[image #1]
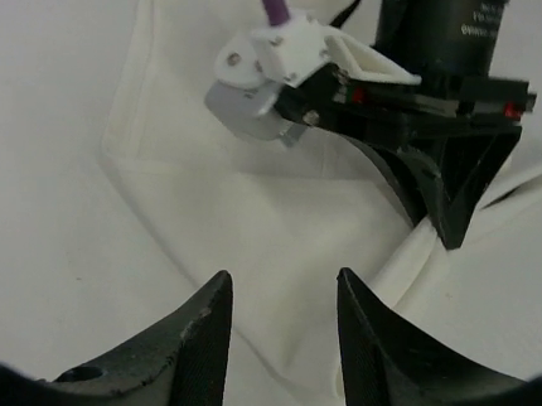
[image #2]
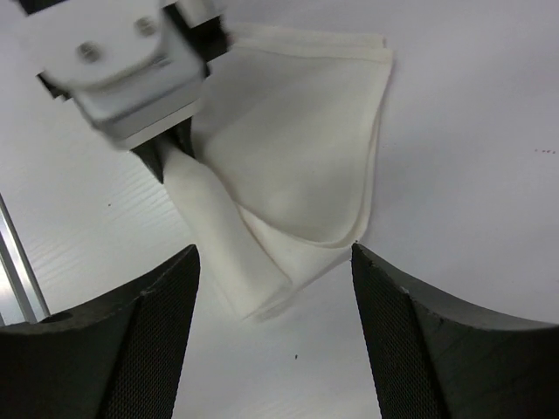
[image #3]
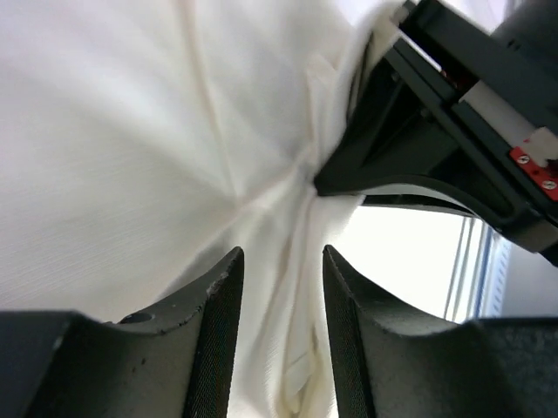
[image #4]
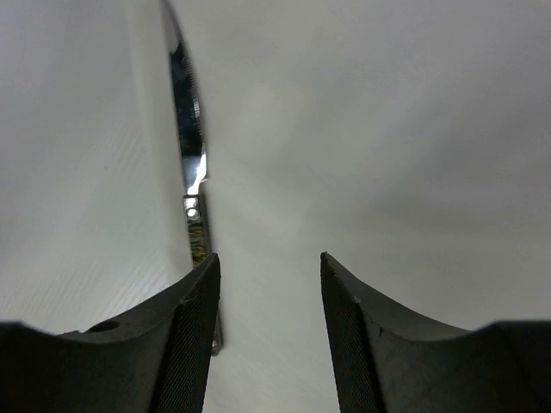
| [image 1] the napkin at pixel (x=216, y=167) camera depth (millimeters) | 334 |
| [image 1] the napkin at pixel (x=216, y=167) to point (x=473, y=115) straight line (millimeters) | 169 |
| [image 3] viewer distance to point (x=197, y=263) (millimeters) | 153 |
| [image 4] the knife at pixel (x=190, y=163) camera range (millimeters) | 211 |
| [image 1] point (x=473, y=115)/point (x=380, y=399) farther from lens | point (x=473, y=115) |
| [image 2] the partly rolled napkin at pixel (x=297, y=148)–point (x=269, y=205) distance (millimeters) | 51 |
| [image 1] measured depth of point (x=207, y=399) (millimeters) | 104 |
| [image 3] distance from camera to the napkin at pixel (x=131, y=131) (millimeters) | 136 |
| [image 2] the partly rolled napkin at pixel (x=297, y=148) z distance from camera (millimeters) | 276 |
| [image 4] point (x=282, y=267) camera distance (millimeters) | 210 |
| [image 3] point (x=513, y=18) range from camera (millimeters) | 110 |
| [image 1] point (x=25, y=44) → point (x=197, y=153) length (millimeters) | 167 |
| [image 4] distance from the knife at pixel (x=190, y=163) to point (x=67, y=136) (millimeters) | 99 |
